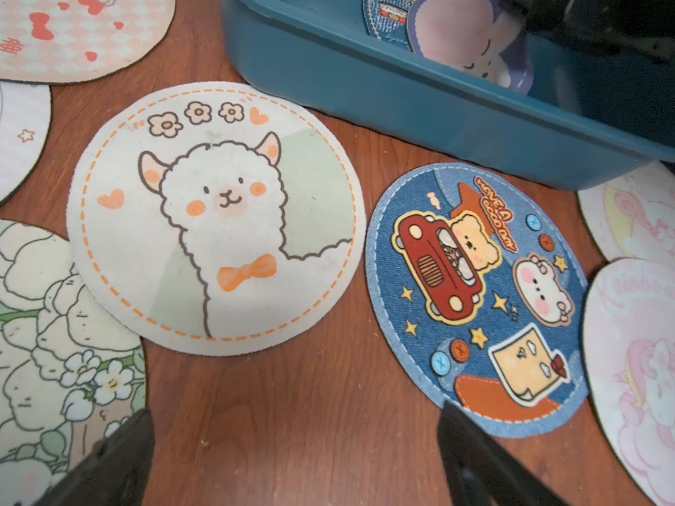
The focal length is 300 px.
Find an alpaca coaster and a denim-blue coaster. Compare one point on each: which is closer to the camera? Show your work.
Alpaca coaster: at (217, 212), depth ≈ 18.3 cm
Denim-blue coaster: at (476, 278), depth ≈ 21.0 cm
Depths: 18.3 < 21.0
Answer: alpaca coaster
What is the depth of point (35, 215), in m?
0.163
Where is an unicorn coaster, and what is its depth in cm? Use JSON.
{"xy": [652, 302], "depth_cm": 23.8}
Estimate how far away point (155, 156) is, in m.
0.187
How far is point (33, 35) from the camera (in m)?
0.195
